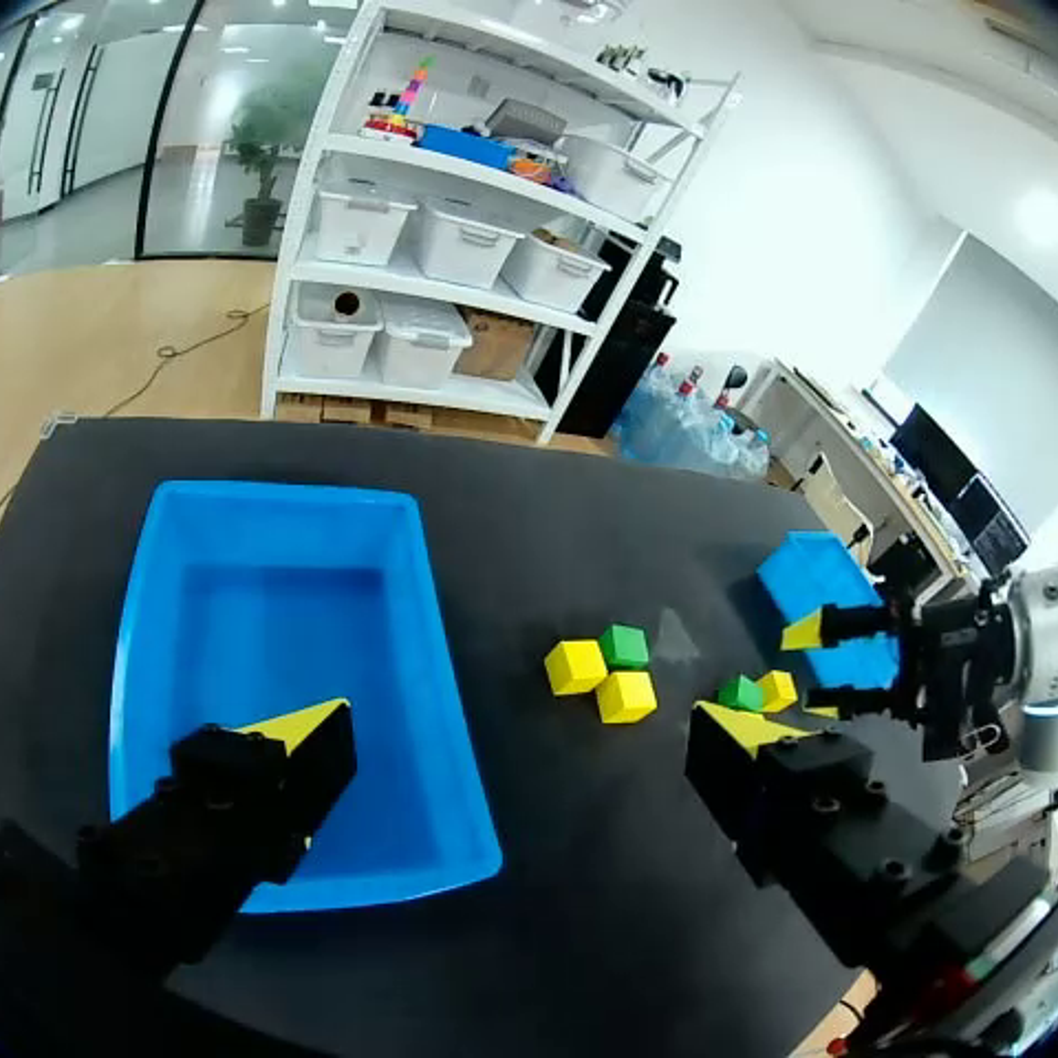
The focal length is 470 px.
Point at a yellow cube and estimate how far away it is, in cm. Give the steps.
Pixel: (574, 662)
Endpoints: (548, 671), (602, 663)
Size in pixels = √((602 - 548)² + (671 - 663)²) = 55 px
Real size ≈ 3.9 cm
Depth = focal length × real size / size in pixels = 470 × 3.9 / 55 = 33.3 cm
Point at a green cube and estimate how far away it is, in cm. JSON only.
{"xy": [622, 644], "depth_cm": 34.2}
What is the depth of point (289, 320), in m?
1.27
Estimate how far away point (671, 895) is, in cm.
24.0
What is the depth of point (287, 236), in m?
0.97
